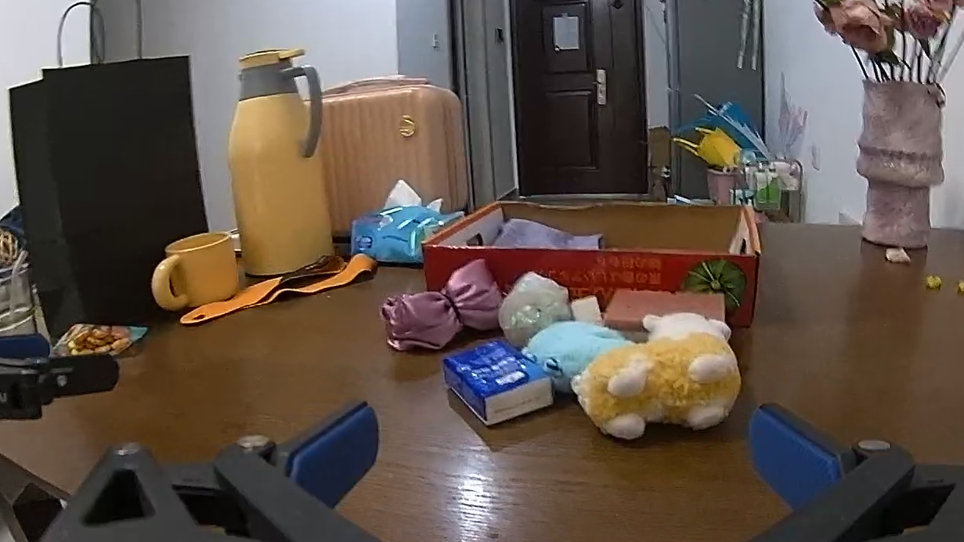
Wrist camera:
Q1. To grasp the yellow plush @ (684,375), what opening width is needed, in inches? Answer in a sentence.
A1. Width-wise, the yellow plush @ (684,375) comes in at 4.1 inches.

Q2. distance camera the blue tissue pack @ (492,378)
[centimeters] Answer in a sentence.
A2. The distance between the lens and the blue tissue pack @ (492,378) is 39.4 centimeters.

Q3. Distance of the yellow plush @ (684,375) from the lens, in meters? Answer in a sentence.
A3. Along the camera's viewing axis, the yellow plush @ (684,375) is 0.346 meters out.

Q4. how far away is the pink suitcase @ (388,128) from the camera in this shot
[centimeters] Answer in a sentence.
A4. The pink suitcase @ (388,128) lies at roughly 82.4 centimeters from the camera.

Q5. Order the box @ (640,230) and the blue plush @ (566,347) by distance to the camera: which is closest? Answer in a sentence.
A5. When the box @ (640,230) and the blue plush @ (566,347) are compared by distance to the camera, the closer is the blue plush.

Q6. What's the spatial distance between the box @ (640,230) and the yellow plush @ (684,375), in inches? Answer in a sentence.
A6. distance from the box @ (640,230) to the yellow plush @ (684,375) is roughly 16.0 inches

